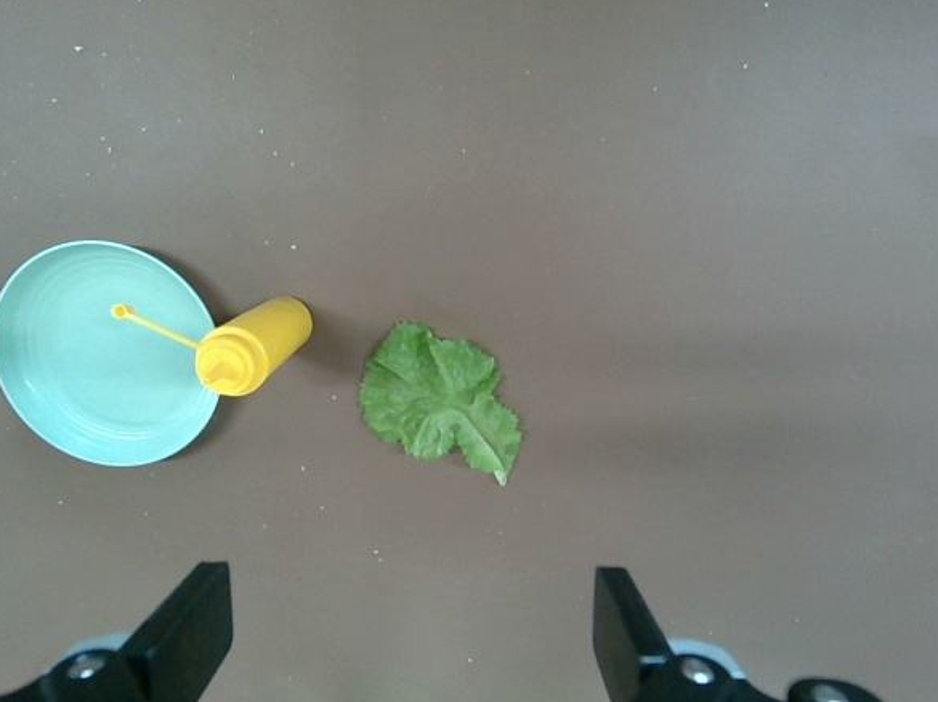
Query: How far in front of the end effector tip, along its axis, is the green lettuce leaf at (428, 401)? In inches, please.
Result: roughly 15.1 inches
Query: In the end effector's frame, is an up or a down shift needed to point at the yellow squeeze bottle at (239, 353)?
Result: up
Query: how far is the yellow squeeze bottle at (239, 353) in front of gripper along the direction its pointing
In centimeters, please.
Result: roughly 23.8 centimeters
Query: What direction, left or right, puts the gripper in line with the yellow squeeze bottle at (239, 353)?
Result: left
